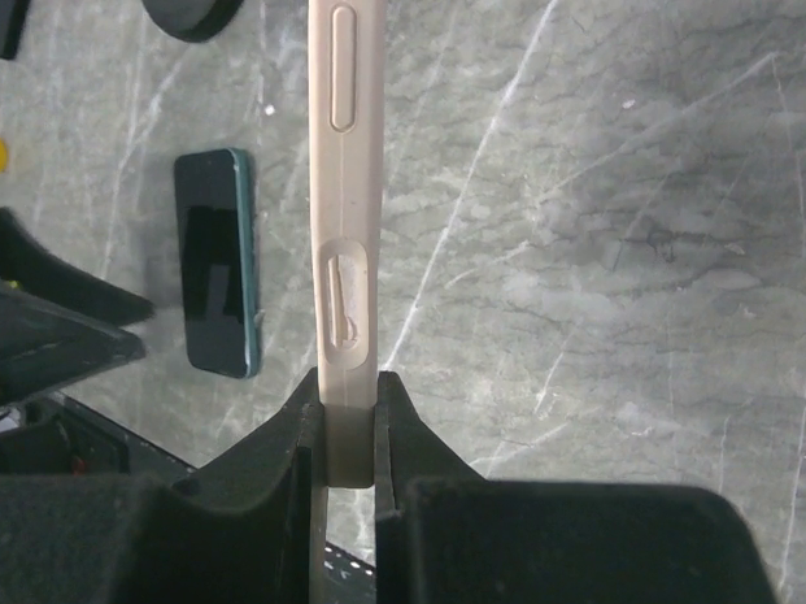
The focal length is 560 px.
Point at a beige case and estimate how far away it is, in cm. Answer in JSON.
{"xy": [349, 172], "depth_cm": 9.4}
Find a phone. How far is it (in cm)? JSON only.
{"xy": [212, 176], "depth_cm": 35.5}
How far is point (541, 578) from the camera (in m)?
0.030
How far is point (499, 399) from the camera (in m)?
0.263
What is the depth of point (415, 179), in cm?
27.6
